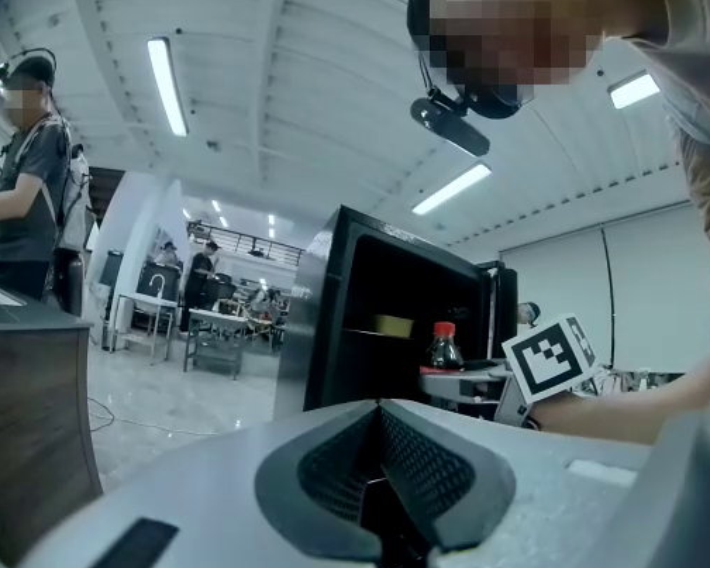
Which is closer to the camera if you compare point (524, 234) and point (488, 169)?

Point (488, 169)

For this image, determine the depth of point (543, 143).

About 1.52 metres

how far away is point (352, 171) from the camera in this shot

About 2.83 metres

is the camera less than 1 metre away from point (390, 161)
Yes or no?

No

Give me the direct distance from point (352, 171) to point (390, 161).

About 0.59 metres

